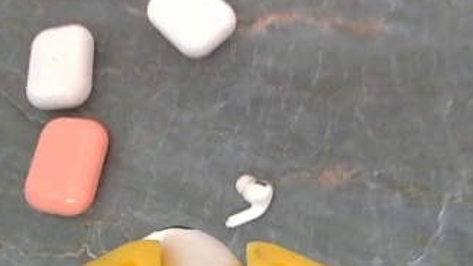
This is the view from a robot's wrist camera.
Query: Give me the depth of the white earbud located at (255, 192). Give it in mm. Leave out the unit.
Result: 316
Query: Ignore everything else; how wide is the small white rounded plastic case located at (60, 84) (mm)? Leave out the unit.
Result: 43
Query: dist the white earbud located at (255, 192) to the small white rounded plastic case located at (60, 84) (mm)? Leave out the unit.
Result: 145
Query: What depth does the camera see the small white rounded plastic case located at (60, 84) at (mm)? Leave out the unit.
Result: 368
